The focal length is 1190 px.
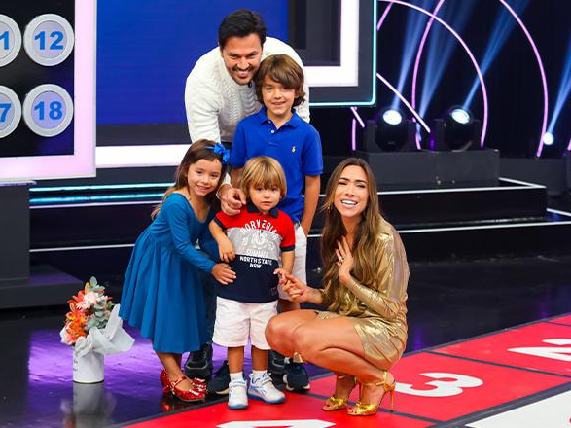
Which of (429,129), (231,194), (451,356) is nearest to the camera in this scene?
(231,194)

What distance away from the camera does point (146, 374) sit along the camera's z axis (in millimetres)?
4578

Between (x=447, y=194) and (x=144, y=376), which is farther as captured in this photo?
(x=447, y=194)

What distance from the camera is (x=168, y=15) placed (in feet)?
23.7

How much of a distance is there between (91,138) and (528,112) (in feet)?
15.4

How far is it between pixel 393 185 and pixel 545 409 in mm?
3765

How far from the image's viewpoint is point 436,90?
355 inches

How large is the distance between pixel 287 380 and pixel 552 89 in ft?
18.9

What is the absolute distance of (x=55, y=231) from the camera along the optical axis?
21.0 feet

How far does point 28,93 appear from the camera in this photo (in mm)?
5533

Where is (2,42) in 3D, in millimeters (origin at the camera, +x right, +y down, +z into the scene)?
(-1301, -789, 5446)

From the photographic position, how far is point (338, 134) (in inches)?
336

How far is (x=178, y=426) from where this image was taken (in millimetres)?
3888

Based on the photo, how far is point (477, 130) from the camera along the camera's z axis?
8207 millimetres

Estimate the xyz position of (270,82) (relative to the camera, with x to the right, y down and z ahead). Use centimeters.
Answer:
(-5, -46, 417)

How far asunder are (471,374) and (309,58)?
3.27 meters

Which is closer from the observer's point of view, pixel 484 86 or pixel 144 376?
pixel 144 376

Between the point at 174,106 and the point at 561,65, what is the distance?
363cm

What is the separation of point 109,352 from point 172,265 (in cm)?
41

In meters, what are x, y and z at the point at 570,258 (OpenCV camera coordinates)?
(1.79, 0.28, 7.48)

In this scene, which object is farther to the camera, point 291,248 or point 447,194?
point 447,194

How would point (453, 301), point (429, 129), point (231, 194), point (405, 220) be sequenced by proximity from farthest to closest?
point (429, 129)
point (405, 220)
point (453, 301)
point (231, 194)

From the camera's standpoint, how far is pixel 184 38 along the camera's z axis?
23.8ft
